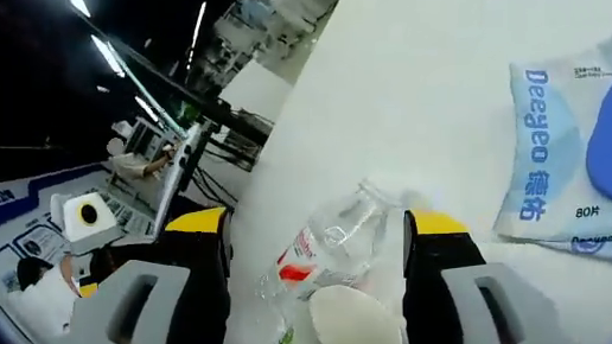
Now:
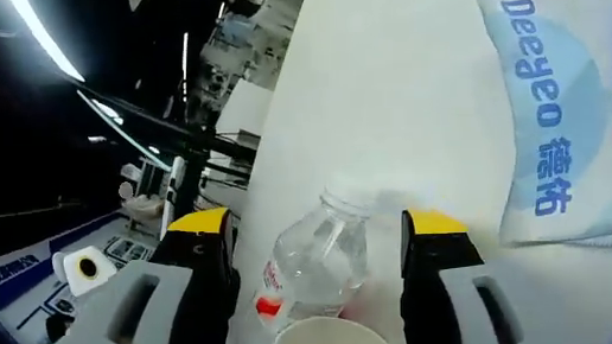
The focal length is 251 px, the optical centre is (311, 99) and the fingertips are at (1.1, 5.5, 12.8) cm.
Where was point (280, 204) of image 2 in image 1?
[290, 189]
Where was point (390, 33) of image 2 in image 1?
[425, 62]
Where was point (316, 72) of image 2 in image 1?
[340, 75]
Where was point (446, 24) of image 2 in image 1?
[476, 68]
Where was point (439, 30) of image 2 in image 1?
[469, 72]
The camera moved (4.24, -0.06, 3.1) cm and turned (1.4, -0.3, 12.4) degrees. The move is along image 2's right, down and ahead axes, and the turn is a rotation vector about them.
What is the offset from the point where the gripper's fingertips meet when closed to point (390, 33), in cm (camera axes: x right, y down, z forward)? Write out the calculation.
Match in image 1: (425, 62)
Lens distortion: too large to triangulate
Depth: about 21.8 cm
Right of the camera: about 7.3 cm
Down from the camera: about -6.1 cm
From the fingertips = (right, down, depth) - fingertips = (7.3, -6.1, 21.8) - (1.1, 5.5, 12.8) = (6.2, -11.6, 9.0) cm
Would closing now pinch that exact spot? no
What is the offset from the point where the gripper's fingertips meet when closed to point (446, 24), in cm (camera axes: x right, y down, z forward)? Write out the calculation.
Match in image 1: (476, 68)
Lens distortion: too large to triangulate
Depth: about 15.3 cm
Right of the camera: about 9.5 cm
Down from the camera: about -5.3 cm
From the fingertips = (right, down, depth) - fingertips = (9.5, -5.3, 15.3) - (1.1, 5.5, 12.8) = (8.4, -10.8, 2.5) cm
Would closing now pinch that exact spot? no
